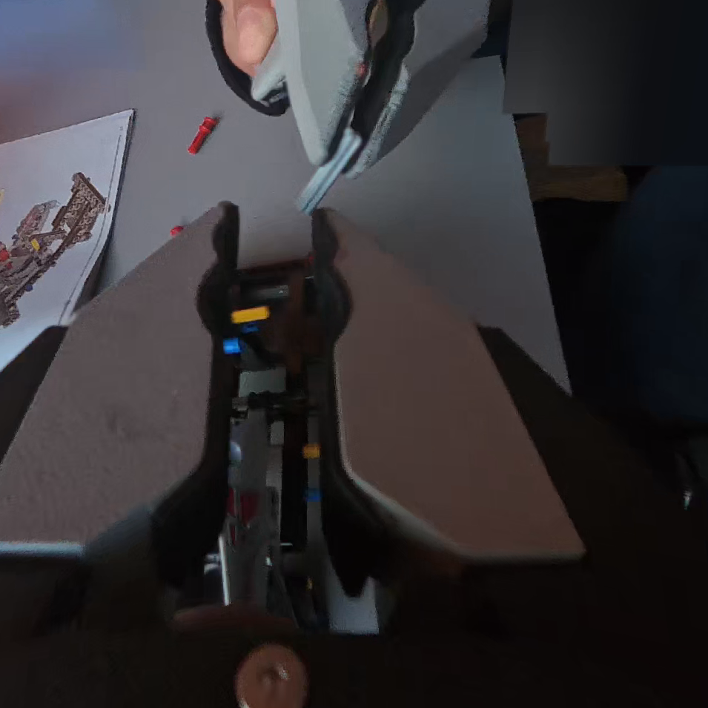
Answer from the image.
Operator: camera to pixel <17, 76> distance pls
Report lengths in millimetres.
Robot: Approximately 415 mm.
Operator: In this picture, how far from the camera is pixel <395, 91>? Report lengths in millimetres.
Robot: Close to 130 mm.
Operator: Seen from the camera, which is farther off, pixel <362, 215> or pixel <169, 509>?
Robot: Pixel <362, 215> is the farther one.
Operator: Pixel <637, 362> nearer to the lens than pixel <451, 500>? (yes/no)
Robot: no
